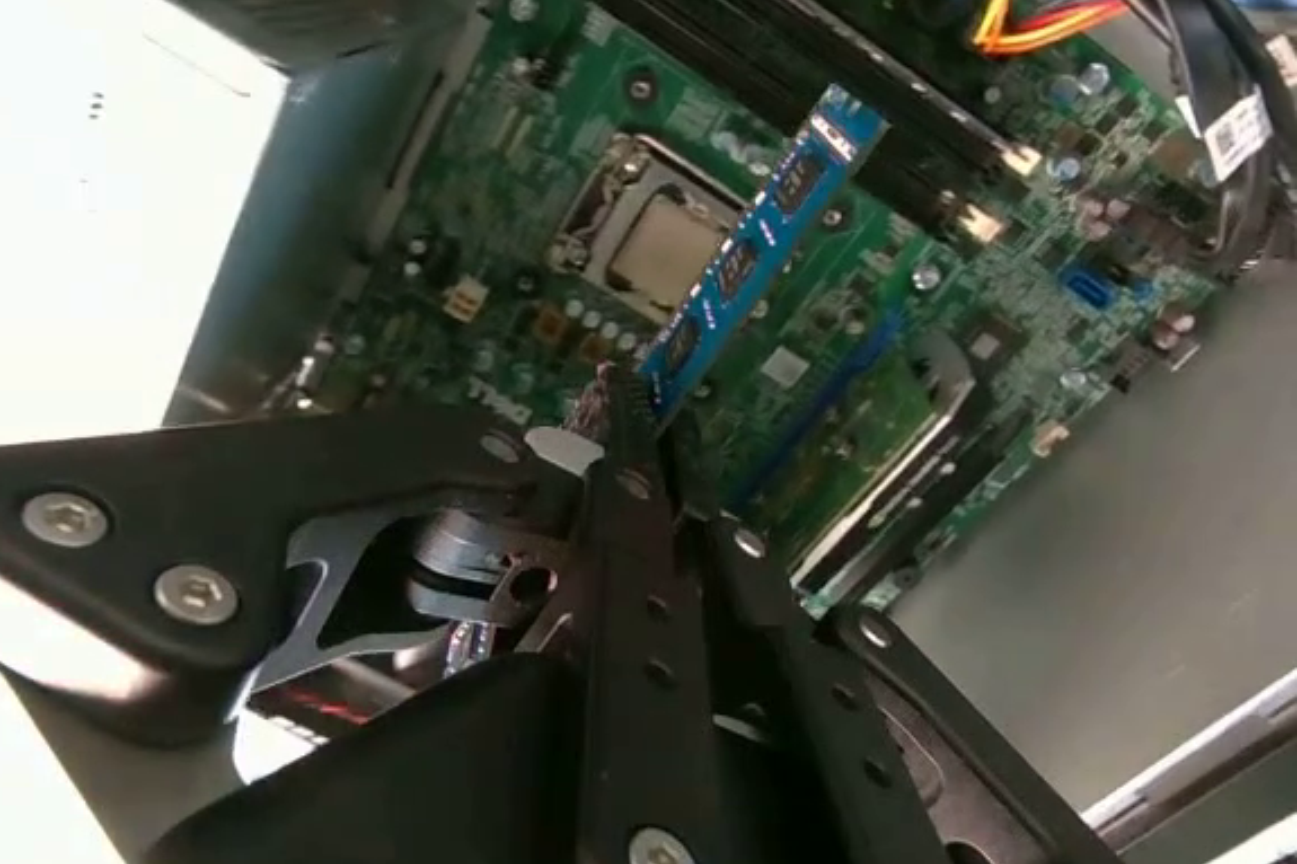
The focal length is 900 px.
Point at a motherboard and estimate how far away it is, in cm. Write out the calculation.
Location: (998, 271)
Endpoints: (429, 117), (1113, 389)
Span in pixels = √((1113 - 429)² + (389 - 117)²) = 736 px
Actual span ≈ 25.5 cm
Depth = focal length × actual span / span in pixels = 900 × 25.5 / 736 = 31.2 cm
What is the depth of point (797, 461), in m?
0.316
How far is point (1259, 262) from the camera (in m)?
0.266
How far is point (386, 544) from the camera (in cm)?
11.1
